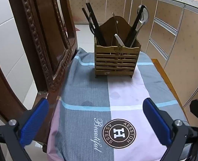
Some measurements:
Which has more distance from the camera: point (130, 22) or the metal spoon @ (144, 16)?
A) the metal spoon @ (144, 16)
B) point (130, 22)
B
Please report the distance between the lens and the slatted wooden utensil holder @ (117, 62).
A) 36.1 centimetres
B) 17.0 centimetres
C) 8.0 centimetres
A
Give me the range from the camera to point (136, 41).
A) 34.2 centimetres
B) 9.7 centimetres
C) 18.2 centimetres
A
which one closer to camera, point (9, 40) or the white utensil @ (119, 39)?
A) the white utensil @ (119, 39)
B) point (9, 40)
A
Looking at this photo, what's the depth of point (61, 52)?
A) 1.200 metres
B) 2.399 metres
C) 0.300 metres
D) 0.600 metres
C
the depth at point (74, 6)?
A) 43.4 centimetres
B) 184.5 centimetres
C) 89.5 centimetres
B
